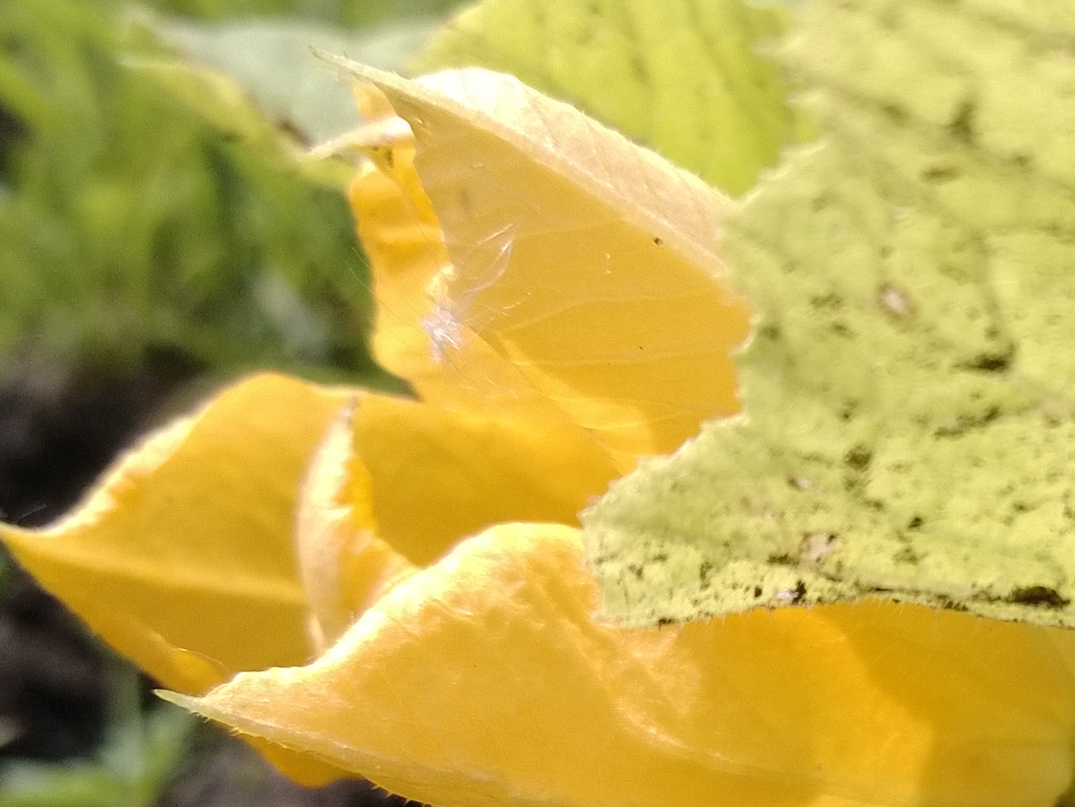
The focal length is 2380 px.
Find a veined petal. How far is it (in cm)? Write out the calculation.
Pixel: (646, 773)
Opposite edges: (194, 705), (1067, 748)
Size in the image = √((1067 − 194)² + (748 − 705)²) = 874 px
True size ≈ 8.8 cm
Distance = focal length × true size ÷ size in the image = 2380 × 8.8 ÷ 874 = 24.0 cm
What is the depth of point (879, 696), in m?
0.25
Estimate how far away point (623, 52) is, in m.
0.30
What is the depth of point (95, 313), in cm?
61.6
